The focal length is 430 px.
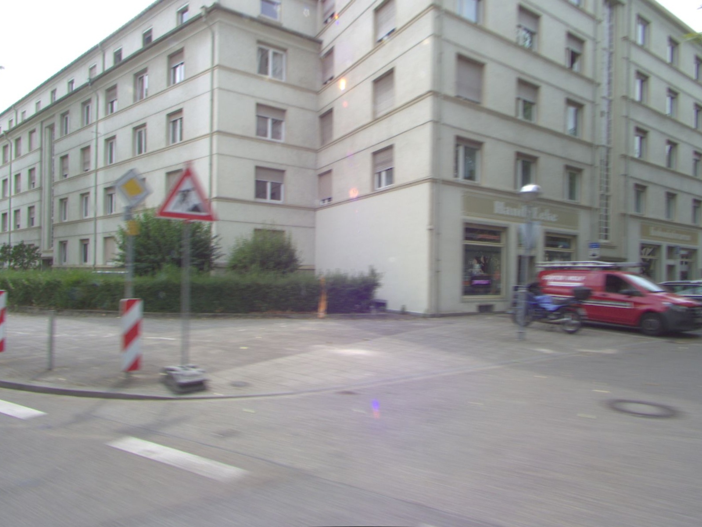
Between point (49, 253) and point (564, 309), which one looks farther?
point (49, 253)

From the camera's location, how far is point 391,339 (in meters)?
10.1

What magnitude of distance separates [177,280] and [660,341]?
1414 cm

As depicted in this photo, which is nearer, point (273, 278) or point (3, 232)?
point (273, 278)

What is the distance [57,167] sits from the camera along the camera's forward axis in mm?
33117

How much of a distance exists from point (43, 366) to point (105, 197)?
24.3 metres

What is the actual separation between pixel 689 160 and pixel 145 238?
3135 centimetres

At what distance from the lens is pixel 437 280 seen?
51.0ft

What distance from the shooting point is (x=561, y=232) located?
19.6 metres

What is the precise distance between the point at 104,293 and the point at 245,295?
507cm

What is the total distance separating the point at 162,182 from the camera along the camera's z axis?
928 inches

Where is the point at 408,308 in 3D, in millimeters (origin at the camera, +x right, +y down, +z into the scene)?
(2201, 1672, 16432)

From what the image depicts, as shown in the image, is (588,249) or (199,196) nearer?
(199,196)

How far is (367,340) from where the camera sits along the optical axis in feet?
32.7

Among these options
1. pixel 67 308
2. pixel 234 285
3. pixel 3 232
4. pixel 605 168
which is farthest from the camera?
pixel 3 232

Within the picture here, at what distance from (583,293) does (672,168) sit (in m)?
21.3

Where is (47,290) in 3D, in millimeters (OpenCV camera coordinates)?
(-10979, 950, 15808)

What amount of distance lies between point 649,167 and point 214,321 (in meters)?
24.8

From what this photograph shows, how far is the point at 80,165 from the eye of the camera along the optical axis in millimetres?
30588

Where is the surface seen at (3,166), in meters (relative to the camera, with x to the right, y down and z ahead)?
(-33.13, -8.87, 41.89)

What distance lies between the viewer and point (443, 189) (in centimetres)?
1582

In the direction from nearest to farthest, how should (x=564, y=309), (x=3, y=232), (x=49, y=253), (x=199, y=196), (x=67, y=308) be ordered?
(x=199, y=196)
(x=564, y=309)
(x=67, y=308)
(x=49, y=253)
(x=3, y=232)

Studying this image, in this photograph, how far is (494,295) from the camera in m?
18.1
